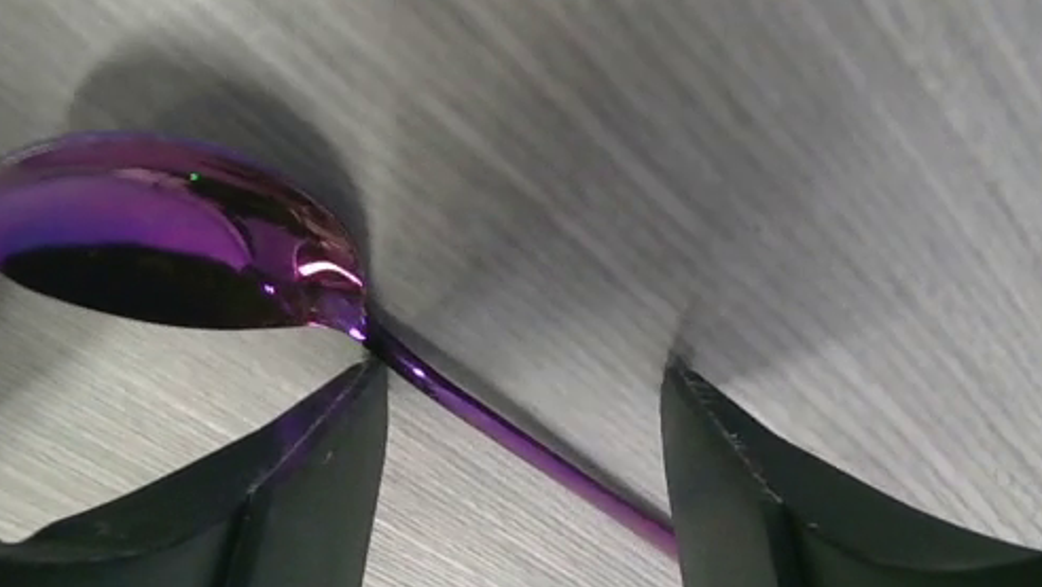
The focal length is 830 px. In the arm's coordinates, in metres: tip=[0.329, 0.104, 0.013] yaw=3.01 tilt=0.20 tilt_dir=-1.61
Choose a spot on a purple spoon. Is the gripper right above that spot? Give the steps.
Purple spoon: at (142, 227)
Going straight down, the gripper lands at: (519, 375)
Gap right in the image ≈ -0.051 m
Gap up in the image ≈ 0.042 m
Image right, in the arm's axes = (cos(yaw), sin(yaw)) = (cos(3.01), sin(3.01)) = (-0.991, 0.131)
Image up, in the arm's axes = (-sin(yaw), cos(yaw)) = (-0.131, -0.991)
Move = gap right × image right + gap up × image up = -0.051 × (-0.991, 0.131) + 0.042 × (-0.131, -0.991) = (0.045, -0.048) m
Goal = tip + move = (0.329, 0.104) + (0.045, -0.048) = (0.374, 0.056) m
Distance to move = √(0.045² + (-0.048)²) = 0.066 m
Lined up (within 0.02 m)? 0.066 ≥ 0.02, so no
